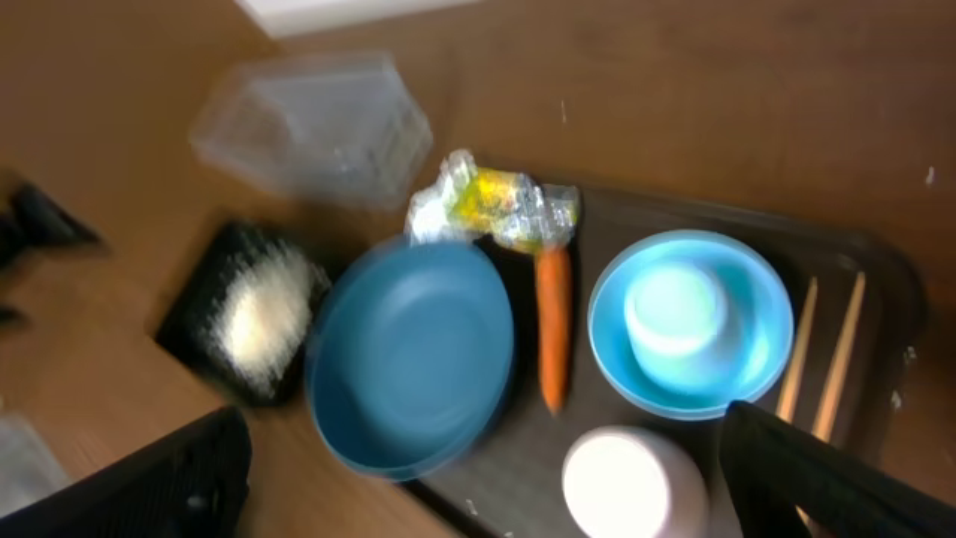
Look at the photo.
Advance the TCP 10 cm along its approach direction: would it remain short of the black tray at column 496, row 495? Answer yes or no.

yes

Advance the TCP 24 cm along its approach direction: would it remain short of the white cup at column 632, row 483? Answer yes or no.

no

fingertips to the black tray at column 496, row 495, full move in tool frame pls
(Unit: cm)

1.6 to the right, then 23.3 down, then 18.5 forward

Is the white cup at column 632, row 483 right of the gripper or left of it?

right

